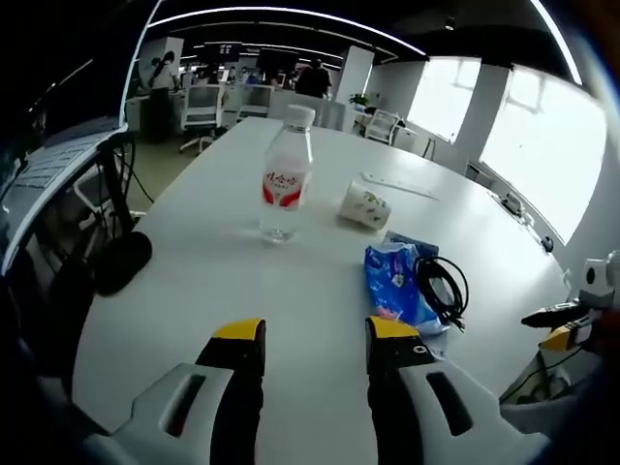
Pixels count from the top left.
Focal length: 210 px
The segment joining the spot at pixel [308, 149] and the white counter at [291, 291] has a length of 155 mm.
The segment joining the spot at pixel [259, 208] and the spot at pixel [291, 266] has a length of 125 mm.
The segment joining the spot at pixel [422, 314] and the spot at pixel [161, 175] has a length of 2351 mm.
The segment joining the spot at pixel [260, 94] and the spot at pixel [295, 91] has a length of 468 mm.
